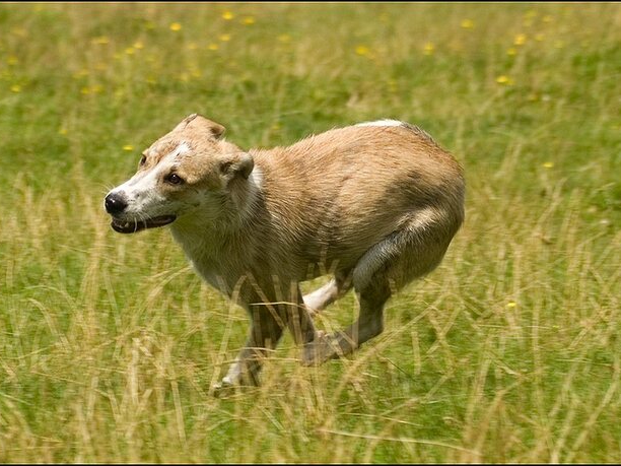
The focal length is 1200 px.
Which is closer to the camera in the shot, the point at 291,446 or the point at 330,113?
the point at 291,446

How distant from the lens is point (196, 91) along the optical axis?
41.8 feet

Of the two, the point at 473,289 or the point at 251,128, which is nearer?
the point at 473,289

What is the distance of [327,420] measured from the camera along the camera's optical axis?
5.70 meters

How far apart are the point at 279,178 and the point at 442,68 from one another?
6621 millimetres

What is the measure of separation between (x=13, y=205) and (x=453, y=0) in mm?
9771

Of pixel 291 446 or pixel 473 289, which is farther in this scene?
pixel 473 289

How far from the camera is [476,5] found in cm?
1725

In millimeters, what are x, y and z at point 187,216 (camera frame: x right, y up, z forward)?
(-683, 90, 6676)

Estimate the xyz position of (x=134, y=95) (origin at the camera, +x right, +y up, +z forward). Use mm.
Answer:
(-1831, 1425, 12531)

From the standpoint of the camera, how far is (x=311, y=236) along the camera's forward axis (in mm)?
7020

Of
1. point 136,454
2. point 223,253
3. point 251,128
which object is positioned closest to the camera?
point 136,454

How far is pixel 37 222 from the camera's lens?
8875 mm

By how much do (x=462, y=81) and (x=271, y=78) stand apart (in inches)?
81.5

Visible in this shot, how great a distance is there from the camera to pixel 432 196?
7098 mm

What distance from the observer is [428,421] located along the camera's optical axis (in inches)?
240

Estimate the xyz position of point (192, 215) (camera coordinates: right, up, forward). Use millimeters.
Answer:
(-654, 95, 6668)

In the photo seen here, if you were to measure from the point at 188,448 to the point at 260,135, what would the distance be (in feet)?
20.8

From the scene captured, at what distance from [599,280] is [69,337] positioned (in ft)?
11.2

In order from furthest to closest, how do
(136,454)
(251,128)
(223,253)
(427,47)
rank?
1. (427,47)
2. (251,128)
3. (223,253)
4. (136,454)

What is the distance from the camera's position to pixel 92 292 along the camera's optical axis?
7516mm

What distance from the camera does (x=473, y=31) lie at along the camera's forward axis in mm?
14695

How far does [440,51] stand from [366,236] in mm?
7293
